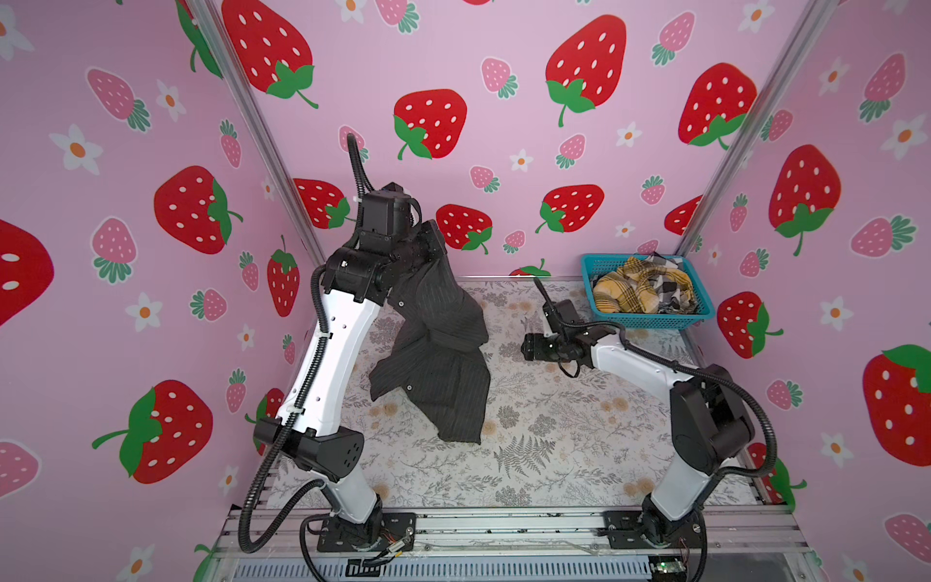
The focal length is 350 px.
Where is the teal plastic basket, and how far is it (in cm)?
(593, 265), 117.3 cm
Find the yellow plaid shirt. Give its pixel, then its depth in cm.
(651, 283), 108.5 cm
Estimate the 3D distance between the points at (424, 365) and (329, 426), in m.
0.543
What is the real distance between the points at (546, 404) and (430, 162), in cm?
71.7
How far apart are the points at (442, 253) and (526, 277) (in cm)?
72.2
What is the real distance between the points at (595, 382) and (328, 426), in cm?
74.6
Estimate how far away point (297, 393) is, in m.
0.434
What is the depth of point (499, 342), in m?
1.070
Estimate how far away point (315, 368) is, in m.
0.429
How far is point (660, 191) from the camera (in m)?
1.028
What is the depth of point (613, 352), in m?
0.617
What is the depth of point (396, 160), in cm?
95.1
